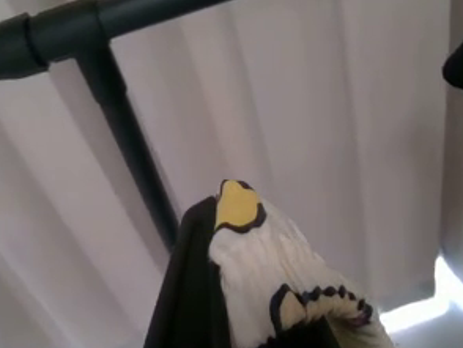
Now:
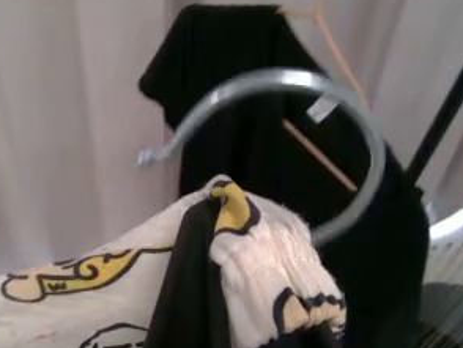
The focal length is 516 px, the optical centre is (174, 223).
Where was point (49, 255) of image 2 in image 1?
hidden
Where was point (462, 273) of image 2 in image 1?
out of view
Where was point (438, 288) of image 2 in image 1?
out of view
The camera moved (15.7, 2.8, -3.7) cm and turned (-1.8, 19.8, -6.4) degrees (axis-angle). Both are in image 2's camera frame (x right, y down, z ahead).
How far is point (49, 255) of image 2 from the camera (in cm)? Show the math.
Same point in image 1: hidden, so can't triangulate
Depth by eye ≈ 134.2 cm
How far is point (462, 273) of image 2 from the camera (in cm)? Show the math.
Same point in image 1: out of view, so can't triangulate
Depth by eye ≈ 115.5 cm
